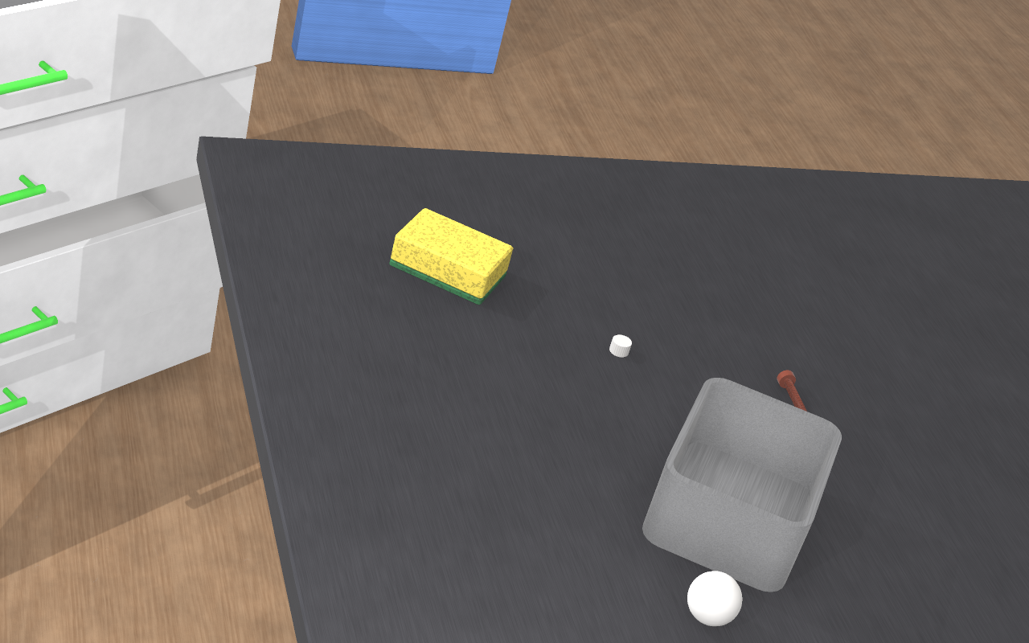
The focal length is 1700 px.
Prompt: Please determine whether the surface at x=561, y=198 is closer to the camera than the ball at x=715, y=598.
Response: no

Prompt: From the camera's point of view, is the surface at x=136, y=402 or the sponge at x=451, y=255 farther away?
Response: surface at x=136, y=402

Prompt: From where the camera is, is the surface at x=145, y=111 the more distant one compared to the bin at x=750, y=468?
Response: yes

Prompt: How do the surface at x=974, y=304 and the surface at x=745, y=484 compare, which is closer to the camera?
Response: surface at x=745, y=484

